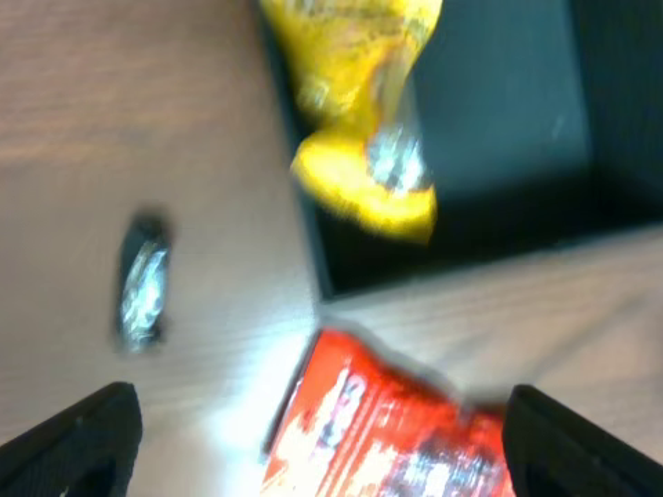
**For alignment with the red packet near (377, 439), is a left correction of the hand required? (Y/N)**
N

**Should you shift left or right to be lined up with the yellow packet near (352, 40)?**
Confirmed: right.

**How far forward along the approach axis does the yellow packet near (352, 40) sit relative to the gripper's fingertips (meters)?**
About 0.168 meters, forward only.

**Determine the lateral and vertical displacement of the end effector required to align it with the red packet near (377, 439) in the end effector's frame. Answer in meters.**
To line the gripper up with the red packet near (377, 439) in its own frame, it should move 0.041 meters right and 0.180 meters down.

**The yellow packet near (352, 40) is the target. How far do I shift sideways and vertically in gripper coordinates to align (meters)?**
Move the gripper 0.017 meters right and 0.068 meters up.

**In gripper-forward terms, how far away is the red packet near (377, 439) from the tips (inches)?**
5.8 inches forward.

